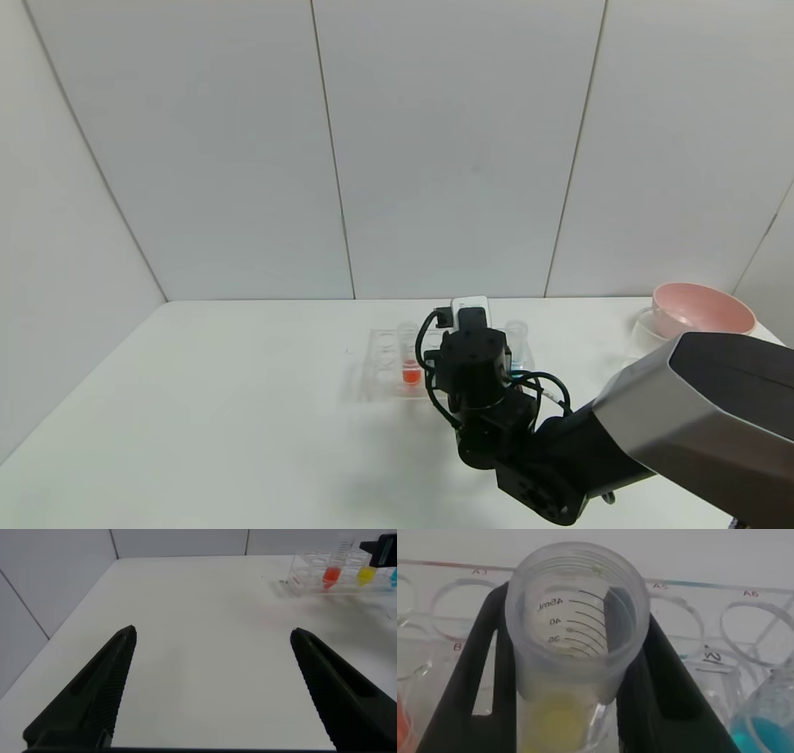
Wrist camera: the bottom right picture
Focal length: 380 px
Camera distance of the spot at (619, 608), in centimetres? 11.3 centimetres
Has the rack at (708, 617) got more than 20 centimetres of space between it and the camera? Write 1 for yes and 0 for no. 1
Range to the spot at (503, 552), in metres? 0.261 metres
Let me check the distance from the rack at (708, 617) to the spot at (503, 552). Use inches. 5.7 inches
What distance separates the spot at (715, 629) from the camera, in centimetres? 24.8 centimetres
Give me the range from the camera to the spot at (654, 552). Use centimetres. 28.2 centimetres
